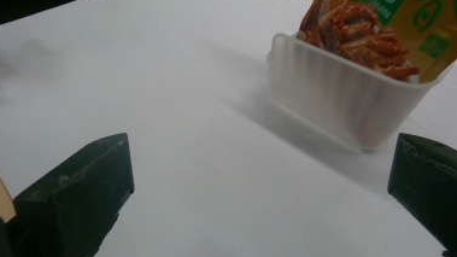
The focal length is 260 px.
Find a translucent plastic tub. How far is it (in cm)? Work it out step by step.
Location: (357, 104)
Opposite edges: (270, 79), (410, 111)
Size in pixels = √((410 − 270)² + (111 − 79)²) = 144 px
Physical size ≈ 13.2 cm
Depth = focal length × physical size ÷ size in pixels = 260 × 13.2 ÷ 144 = 23.8 cm
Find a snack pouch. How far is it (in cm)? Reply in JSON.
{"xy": [402, 27], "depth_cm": 19.5}
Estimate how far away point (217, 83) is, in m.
0.324
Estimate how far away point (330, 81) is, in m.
0.226
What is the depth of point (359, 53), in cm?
23.3
